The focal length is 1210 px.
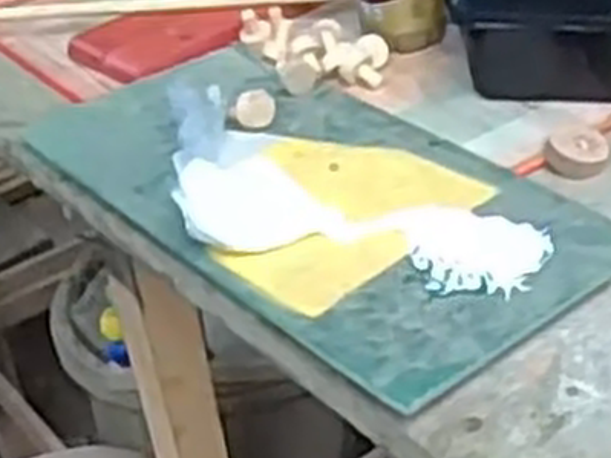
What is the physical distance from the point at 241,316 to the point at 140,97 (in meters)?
0.206

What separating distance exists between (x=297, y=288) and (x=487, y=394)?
10.0 cm

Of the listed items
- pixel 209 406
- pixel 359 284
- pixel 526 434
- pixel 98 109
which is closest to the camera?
pixel 526 434

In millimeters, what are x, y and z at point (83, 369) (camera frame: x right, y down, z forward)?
(-201, 129, 1141)

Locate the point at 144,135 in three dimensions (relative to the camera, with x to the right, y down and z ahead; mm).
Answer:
(-84, -50, 652)

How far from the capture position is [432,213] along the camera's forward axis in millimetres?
544

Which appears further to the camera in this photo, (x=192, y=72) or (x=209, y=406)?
(x=209, y=406)

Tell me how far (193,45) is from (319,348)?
28.8 centimetres

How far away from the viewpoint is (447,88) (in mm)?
657

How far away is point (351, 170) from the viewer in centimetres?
59.0

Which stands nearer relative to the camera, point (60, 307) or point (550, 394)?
point (550, 394)

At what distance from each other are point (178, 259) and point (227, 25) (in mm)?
209

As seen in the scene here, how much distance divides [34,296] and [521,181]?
0.930 meters

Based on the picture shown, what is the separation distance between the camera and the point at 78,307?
3.885 ft

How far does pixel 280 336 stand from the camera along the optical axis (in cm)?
49.7

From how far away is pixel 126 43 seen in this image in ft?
2.379

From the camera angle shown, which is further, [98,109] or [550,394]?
[98,109]

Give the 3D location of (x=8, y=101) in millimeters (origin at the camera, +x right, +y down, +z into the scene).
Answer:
(-168, -73, 716)

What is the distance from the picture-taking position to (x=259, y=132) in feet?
2.043

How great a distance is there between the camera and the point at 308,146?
61.2 centimetres

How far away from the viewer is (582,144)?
0.585m

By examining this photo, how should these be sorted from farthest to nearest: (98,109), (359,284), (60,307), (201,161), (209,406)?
(60,307) → (209,406) → (98,109) → (201,161) → (359,284)

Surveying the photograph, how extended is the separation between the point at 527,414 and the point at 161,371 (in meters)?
0.437
